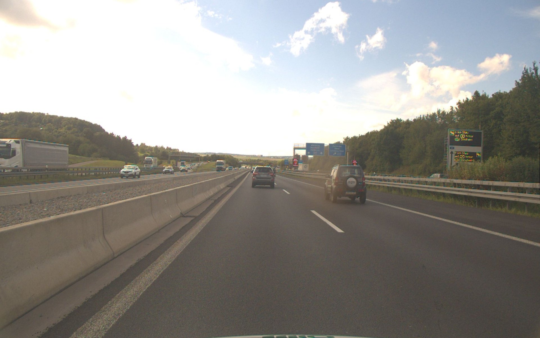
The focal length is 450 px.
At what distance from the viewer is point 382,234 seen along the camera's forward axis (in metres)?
11.0

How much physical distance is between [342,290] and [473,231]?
23.4 ft

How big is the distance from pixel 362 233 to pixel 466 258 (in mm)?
3396

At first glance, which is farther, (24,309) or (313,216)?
(313,216)

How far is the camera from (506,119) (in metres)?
56.3

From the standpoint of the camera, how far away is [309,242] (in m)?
9.68

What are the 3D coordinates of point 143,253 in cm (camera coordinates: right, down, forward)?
(-241, 153, 834)

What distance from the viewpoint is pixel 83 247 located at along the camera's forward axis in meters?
6.73

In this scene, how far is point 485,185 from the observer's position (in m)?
21.4

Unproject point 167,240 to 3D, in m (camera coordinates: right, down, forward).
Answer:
(-2.33, 1.55, 9.92)

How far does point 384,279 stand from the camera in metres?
6.39

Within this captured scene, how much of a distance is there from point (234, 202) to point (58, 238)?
49.9 ft

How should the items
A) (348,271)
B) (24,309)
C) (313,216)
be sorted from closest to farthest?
(24,309), (348,271), (313,216)

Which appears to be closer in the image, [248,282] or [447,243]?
[248,282]

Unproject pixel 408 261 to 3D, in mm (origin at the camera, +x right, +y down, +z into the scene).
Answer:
(2301, 1549, 7780)

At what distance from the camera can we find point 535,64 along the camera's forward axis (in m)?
56.7

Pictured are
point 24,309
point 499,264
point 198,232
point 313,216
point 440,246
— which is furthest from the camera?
point 313,216

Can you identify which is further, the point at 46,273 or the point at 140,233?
the point at 140,233

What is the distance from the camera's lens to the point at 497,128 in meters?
65.5

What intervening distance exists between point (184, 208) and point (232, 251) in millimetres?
7084

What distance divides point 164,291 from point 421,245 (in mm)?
5638

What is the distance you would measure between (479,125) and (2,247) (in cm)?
7030

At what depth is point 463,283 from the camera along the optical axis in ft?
20.6
